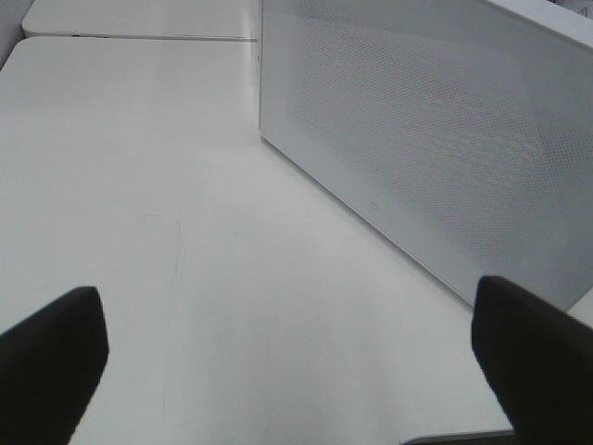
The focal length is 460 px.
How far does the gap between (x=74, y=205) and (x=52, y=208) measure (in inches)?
0.81

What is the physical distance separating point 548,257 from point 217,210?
0.30 meters

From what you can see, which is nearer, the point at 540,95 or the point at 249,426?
the point at 540,95

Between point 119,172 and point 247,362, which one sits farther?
point 119,172

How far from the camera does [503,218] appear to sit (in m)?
0.33

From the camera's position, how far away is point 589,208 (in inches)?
10.99

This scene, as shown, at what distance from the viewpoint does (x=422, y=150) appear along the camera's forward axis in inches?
14.27

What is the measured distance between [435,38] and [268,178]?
24.8cm

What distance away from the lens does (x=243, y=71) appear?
2.104ft

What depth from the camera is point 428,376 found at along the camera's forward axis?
365 millimetres

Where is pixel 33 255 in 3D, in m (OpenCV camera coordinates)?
(-0.240, 0.049, 0.424)

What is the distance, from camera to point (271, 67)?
1.522 ft

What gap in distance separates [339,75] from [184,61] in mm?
335

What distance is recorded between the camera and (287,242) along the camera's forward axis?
44.7 cm

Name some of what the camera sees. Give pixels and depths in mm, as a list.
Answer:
- perforated side wall (417, 139): 360 mm

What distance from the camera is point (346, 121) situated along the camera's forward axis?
16.37 inches

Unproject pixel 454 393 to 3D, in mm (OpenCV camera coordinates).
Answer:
(124, 148, 358)

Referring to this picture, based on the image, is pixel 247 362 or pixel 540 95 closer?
pixel 540 95
